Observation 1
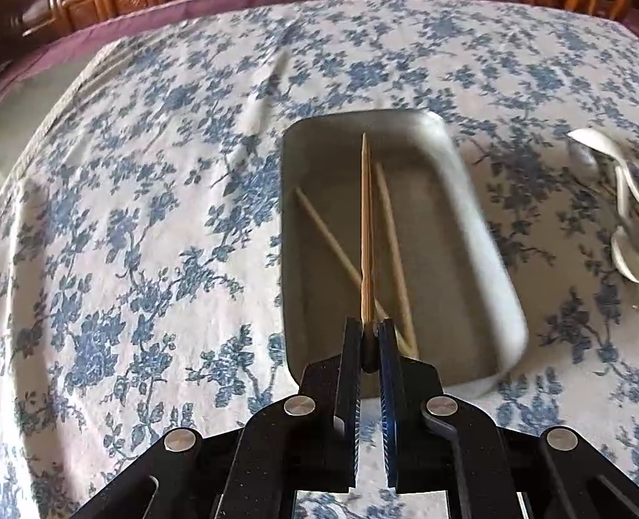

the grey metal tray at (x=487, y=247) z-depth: 21 cm
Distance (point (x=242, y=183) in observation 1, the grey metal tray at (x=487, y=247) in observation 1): 21 cm
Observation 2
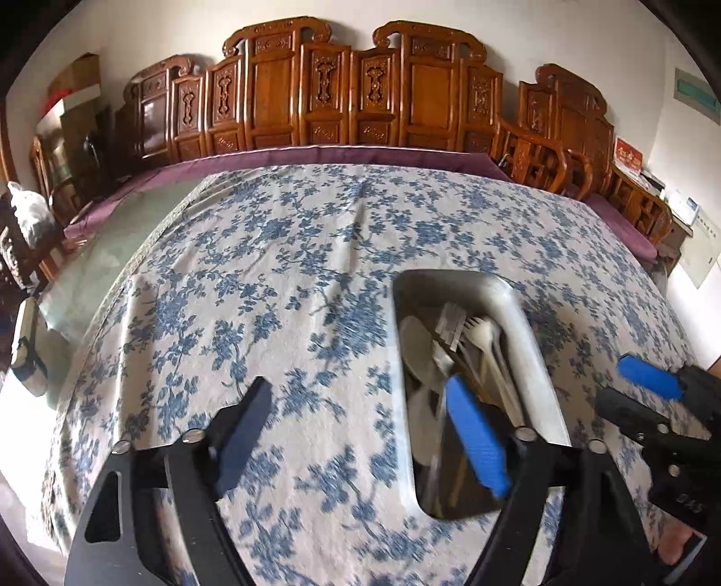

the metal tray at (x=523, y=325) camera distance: 22 cm
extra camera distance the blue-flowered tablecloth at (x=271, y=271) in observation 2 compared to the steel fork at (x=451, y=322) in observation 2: 8 cm
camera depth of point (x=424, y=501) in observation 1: 18 cm
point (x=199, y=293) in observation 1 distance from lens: 27 cm
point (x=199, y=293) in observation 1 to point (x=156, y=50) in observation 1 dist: 48 cm
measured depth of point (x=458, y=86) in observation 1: 38 cm
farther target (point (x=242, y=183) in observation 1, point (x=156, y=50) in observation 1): Point (x=156, y=50) in observation 1
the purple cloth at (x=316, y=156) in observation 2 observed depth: 93 cm
